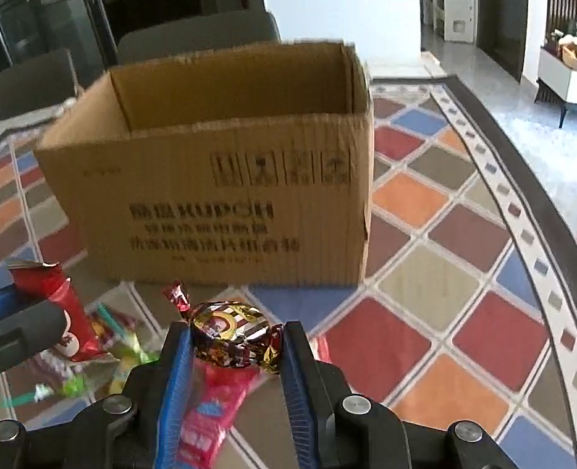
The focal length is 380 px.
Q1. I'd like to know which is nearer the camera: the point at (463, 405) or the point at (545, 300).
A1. The point at (463, 405) is the nearer one.

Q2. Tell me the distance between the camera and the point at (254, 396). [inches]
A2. Its depth is about 9.3 inches.

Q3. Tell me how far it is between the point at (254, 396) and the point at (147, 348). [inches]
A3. Straight line: 3.7 inches.

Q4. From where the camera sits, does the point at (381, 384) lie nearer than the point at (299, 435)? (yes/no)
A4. no

